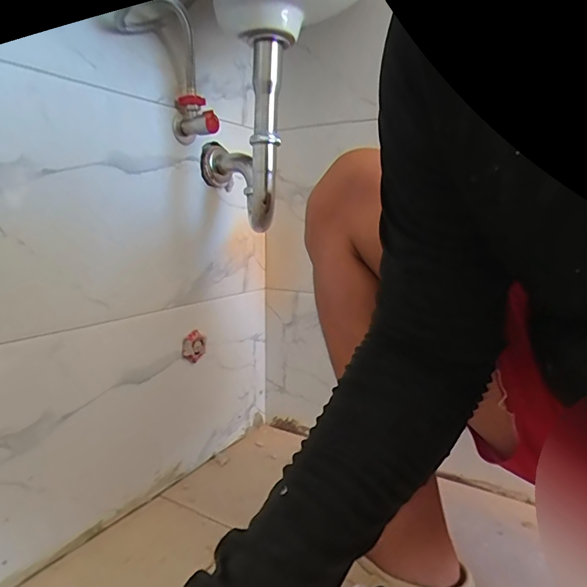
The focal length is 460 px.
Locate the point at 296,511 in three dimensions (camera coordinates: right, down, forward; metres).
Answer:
(0.002, 0.130, 0.278)

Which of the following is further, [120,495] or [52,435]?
[120,495]

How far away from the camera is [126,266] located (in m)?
0.648

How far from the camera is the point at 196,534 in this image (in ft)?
2.084

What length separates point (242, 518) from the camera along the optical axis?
25.86 inches

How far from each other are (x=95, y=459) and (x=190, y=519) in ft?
0.541

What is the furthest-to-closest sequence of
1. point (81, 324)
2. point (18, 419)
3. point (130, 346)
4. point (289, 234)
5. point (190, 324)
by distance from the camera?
point (289, 234) > point (190, 324) > point (130, 346) > point (81, 324) > point (18, 419)

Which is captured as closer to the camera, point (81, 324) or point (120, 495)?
point (81, 324)

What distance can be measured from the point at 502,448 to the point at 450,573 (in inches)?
6.54

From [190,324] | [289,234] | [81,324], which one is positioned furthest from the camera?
[289,234]

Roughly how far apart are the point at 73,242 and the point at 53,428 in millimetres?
230

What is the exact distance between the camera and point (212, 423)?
82.5 cm

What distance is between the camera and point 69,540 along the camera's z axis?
23.74 inches

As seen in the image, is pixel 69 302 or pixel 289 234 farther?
pixel 289 234

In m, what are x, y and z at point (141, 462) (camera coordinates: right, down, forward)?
(-0.228, 0.253, 0.697)

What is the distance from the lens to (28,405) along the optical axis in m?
0.545

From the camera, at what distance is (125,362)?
653 mm

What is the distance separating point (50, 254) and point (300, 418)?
1.844 ft

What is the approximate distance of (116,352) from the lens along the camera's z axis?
0.638m

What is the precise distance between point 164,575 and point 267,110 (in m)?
0.586

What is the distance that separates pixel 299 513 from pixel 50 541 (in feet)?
1.531

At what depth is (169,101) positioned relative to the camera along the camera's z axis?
645mm

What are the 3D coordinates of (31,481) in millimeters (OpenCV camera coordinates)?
(-309, 221, 548)
